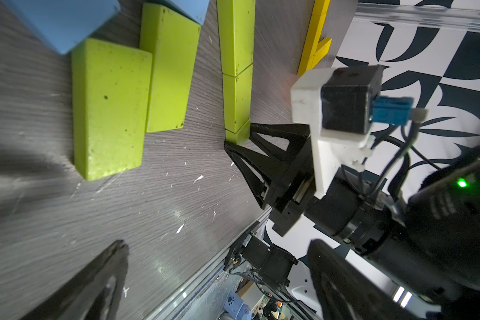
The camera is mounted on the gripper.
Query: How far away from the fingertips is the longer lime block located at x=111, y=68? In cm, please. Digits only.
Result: 9.4
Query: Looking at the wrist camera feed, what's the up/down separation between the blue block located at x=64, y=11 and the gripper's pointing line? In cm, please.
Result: 9.7 up
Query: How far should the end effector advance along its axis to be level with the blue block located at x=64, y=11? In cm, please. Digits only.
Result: 1.3
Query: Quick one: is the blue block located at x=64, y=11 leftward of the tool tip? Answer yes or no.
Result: Yes.
